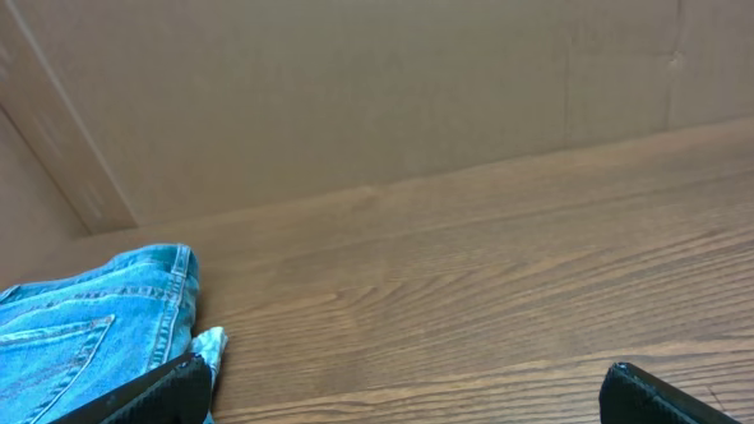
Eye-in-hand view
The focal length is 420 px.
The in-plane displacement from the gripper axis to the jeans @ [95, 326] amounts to 9.2 inches to the left and 4.9 inches down.
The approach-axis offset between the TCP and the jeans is 6.7 inches.
